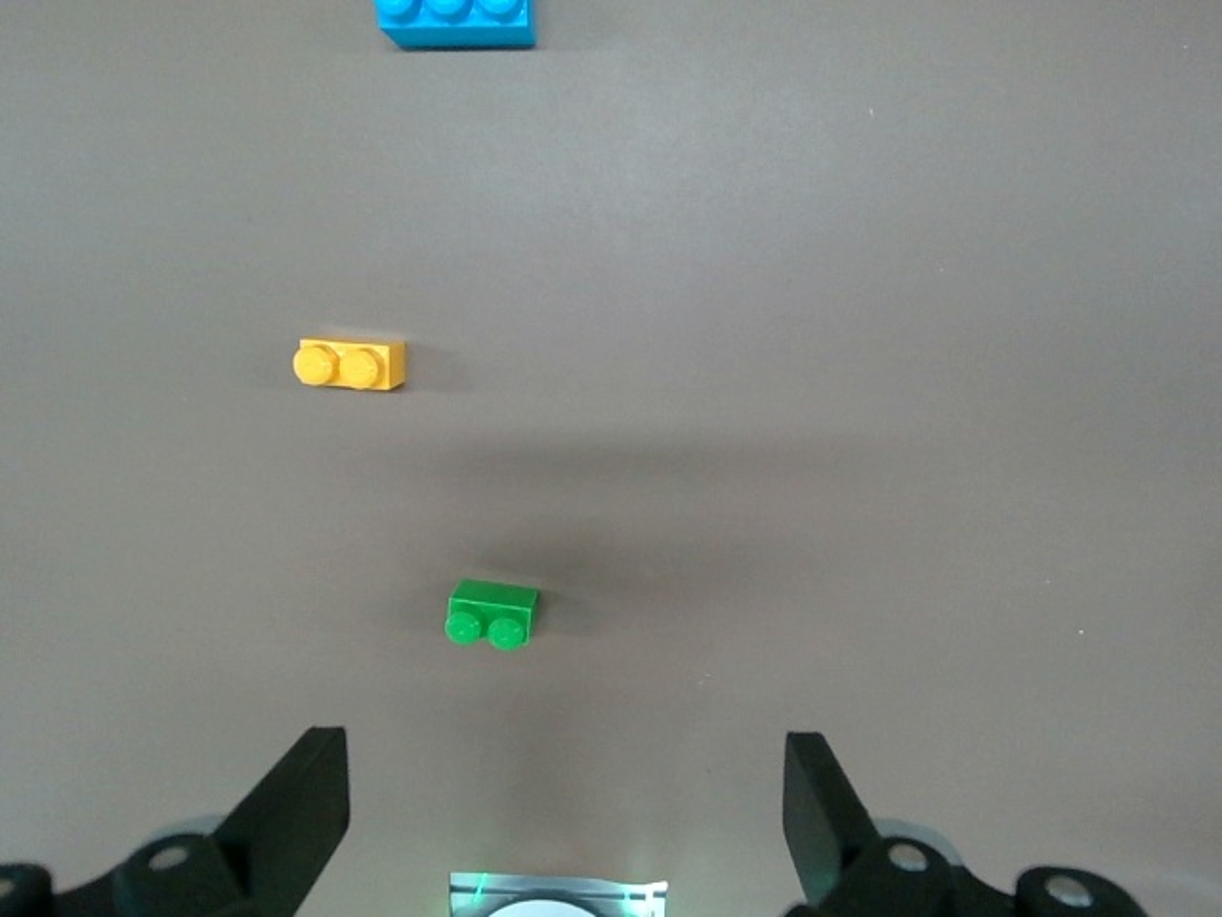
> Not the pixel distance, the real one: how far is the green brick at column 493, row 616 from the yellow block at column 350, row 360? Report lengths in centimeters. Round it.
21 centimeters
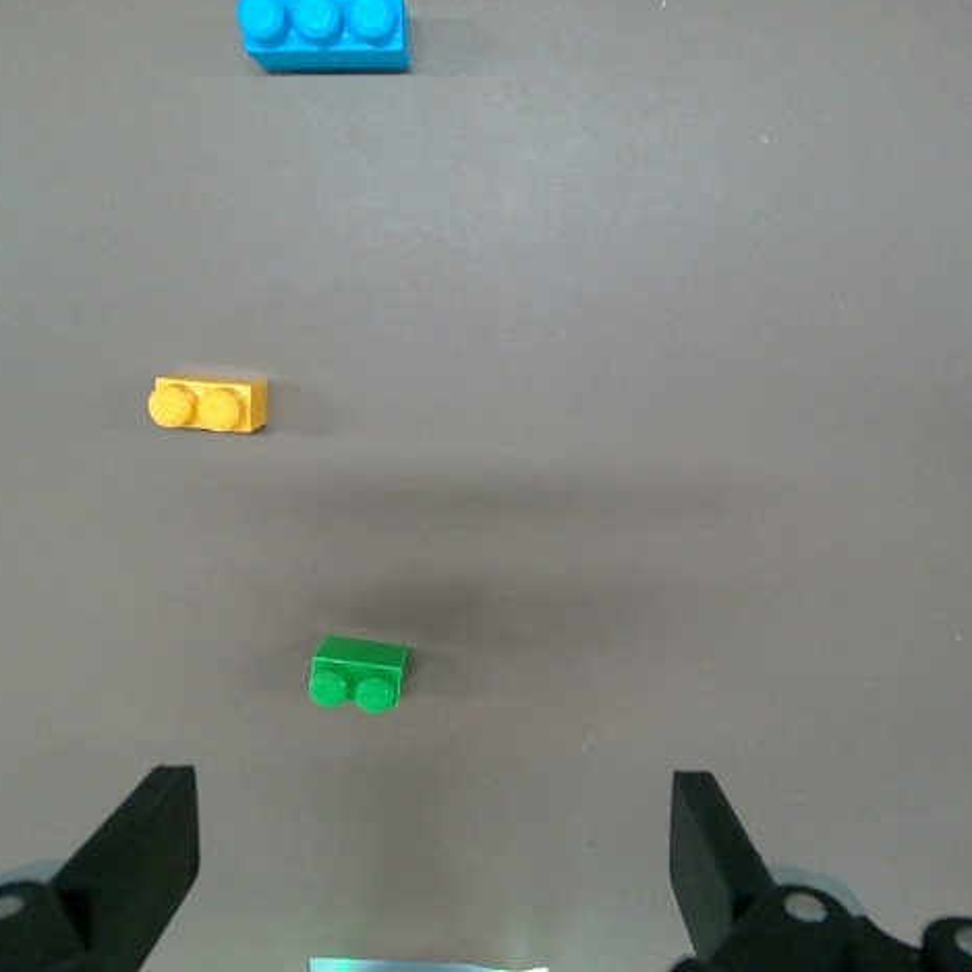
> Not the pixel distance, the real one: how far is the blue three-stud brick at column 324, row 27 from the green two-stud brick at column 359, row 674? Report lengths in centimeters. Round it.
40 centimeters
